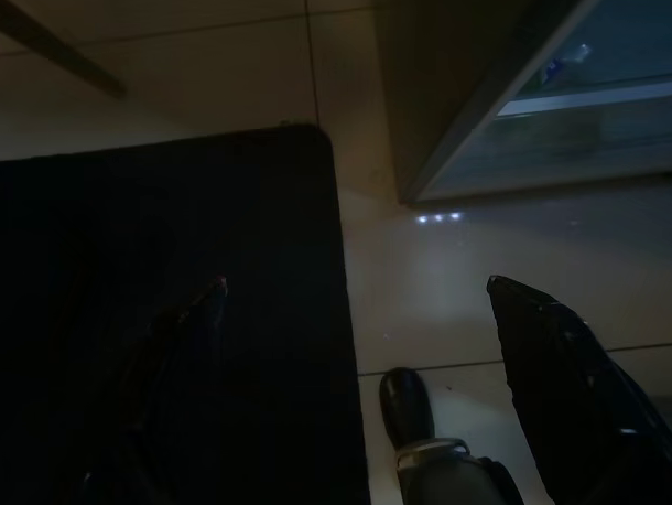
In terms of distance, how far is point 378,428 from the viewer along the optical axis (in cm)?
62.0

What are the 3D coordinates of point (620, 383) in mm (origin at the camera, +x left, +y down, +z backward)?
(-45, 20, -70)

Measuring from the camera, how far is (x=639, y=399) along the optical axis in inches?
2.70

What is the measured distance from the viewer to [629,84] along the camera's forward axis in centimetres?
32.8

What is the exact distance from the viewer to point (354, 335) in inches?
25.03

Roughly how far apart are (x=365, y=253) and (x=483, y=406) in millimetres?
268

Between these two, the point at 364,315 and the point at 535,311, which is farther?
the point at 364,315

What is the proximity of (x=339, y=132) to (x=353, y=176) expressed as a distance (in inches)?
2.83

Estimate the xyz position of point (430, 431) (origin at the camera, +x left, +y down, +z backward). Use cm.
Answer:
(-12.4, 23.5, -59.0)

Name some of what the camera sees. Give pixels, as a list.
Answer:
- black mat (154, 320)

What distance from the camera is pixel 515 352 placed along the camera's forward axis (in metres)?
0.10

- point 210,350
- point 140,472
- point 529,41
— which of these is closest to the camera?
point 140,472

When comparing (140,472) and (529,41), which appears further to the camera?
(529,41)

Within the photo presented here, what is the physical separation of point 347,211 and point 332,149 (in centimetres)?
9.7

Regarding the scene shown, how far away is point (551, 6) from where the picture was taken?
7.02 inches

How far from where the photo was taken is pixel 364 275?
646mm

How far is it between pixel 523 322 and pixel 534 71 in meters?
0.19

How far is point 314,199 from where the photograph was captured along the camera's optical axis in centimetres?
66.2
